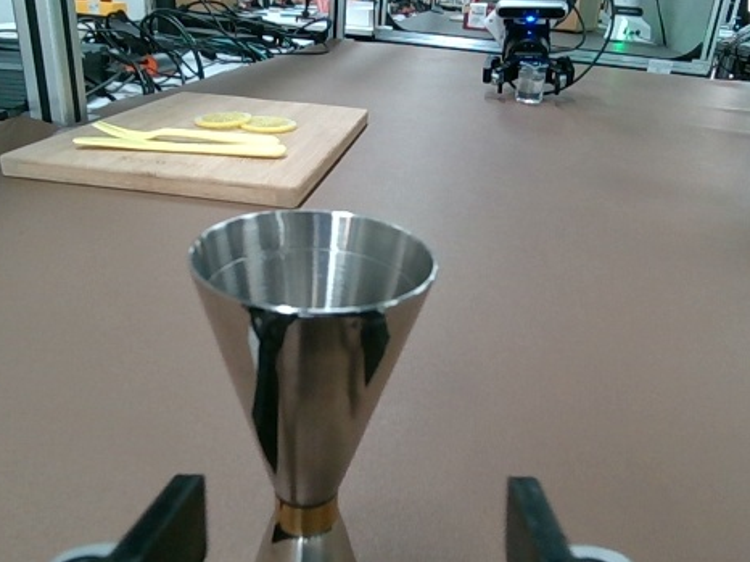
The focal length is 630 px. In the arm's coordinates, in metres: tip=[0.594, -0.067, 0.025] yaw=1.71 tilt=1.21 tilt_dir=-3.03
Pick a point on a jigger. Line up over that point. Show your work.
Jigger: pixel (311, 295)
Where the gripper would land: (357, 496)
Gap right in the image ~ -0.012 m
Gap up in the image ~ 0.002 m
Image right, in the arm's axes = (cos(yaw), sin(yaw)) = (cos(1.71), sin(1.71)) = (-0.139, 0.990)
Image up, in the arm's axes = (-sin(yaw), cos(yaw)) = (-0.990, -0.139)
Move = gap right * image right + gap up * image up = -0.012 * (-0.139, 0.990) + 0.002 * (-0.990, -0.139) = (0.000, -0.012) m
New position = tip + move = (0.594, -0.067) + (0.000, -0.012) = (0.594, -0.079) m
Distance to move = sqrt(0.000**2 + (-0.012)**2) = 0.012 m
Lined up before the move (within 0.02 m)? 0.012 < 0.02, so yes
